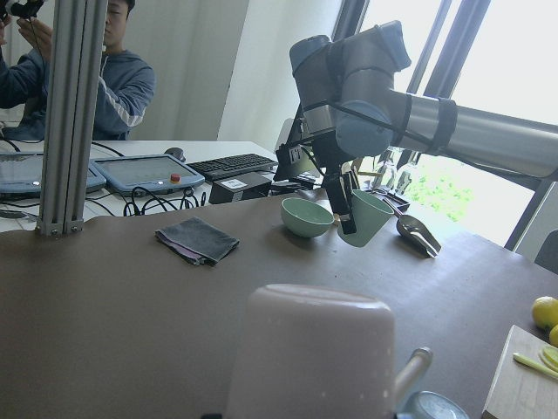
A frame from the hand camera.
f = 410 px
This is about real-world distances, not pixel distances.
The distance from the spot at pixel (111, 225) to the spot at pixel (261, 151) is 126.7 cm.
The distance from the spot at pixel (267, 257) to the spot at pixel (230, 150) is 108.7 cm.
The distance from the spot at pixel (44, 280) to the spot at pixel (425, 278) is 78.6 cm.
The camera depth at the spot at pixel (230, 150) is 184.0 cm.
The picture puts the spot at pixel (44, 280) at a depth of 58.8 cm.
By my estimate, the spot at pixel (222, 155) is 173.4 cm from the camera.
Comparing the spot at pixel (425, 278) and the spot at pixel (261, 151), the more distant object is the spot at pixel (261, 151).
